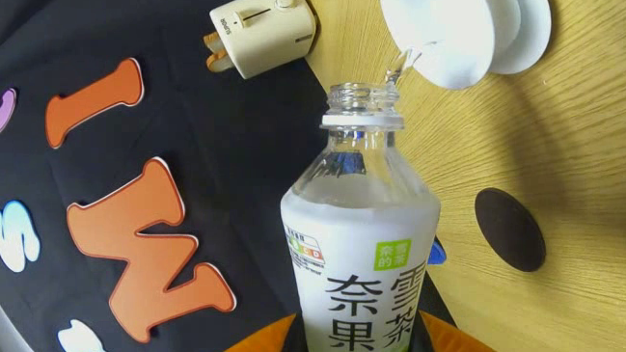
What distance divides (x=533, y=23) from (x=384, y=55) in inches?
9.70

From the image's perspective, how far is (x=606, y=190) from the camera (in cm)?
12.5

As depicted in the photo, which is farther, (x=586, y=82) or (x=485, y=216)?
(x=485, y=216)

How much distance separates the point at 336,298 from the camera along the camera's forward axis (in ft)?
0.309

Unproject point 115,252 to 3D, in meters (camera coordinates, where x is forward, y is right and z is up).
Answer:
(0.580, -0.457, -0.185)

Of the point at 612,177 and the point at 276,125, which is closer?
the point at 612,177

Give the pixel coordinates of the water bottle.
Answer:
(361, 264)

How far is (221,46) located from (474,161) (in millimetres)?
510

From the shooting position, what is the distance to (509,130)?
197 mm

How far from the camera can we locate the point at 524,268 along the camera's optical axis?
25.5 cm

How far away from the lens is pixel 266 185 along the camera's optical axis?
63.3cm

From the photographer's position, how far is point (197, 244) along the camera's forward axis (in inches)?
23.26

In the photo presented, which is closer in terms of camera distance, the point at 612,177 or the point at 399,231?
the point at 399,231

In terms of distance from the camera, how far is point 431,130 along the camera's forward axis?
320mm

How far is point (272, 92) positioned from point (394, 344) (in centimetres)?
64.0

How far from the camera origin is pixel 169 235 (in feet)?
1.943

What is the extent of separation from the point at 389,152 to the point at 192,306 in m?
0.633

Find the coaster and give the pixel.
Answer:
(510, 229)

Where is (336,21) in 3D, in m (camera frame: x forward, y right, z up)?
(0.419, 0.028, 0.269)

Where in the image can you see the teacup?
(436, 14)
